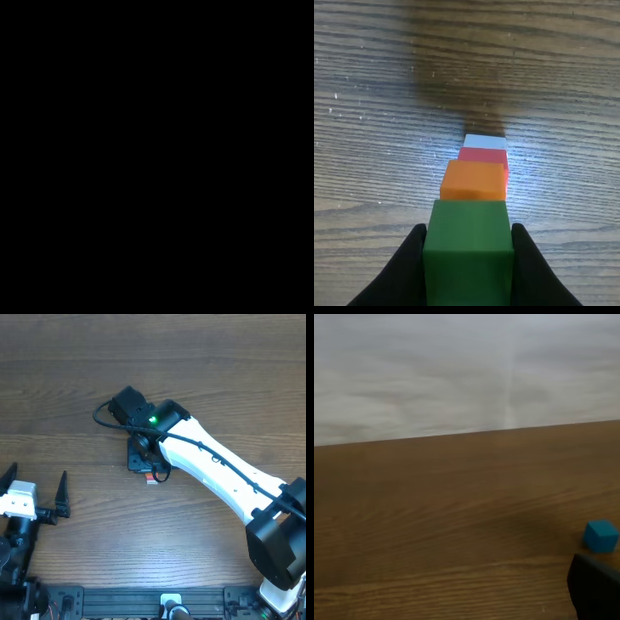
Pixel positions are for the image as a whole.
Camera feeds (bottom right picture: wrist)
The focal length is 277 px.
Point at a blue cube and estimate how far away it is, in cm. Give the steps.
Position in the image: (600, 536)
Edges: (601, 520), (601, 553)
Size in pixels = 553 - 520 = 33 px
Actual size ~ 3.8 cm
Distance from the camera = focal length * actual size / size in pixels = 277 * 3.8 / 33 = 31.9 cm
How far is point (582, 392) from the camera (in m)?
0.643
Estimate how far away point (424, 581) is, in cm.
29.6
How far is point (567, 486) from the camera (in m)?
0.443
